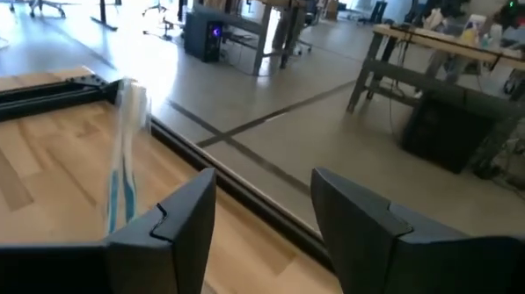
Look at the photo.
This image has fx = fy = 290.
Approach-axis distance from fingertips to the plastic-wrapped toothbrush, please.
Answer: 10.1 centimeters
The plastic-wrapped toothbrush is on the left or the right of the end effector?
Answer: Left
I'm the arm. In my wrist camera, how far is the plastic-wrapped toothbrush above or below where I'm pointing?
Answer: Up: 0.8 centimeters
